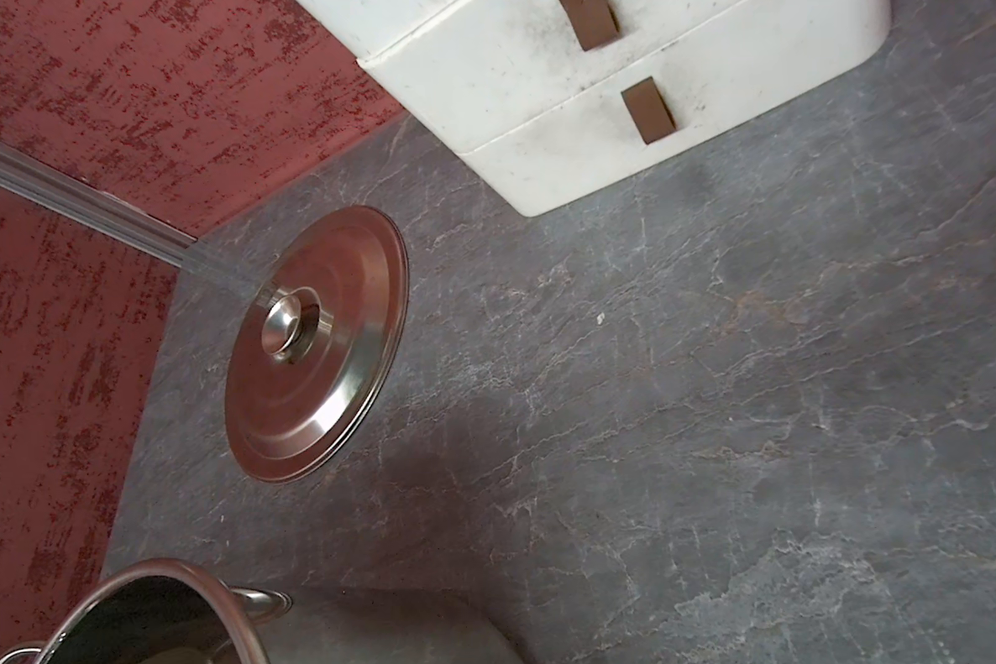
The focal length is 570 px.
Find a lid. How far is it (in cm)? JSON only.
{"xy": [320, 332], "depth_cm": 52.0}
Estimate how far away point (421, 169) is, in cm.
53.9
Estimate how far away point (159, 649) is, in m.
0.314
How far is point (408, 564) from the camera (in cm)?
40.4
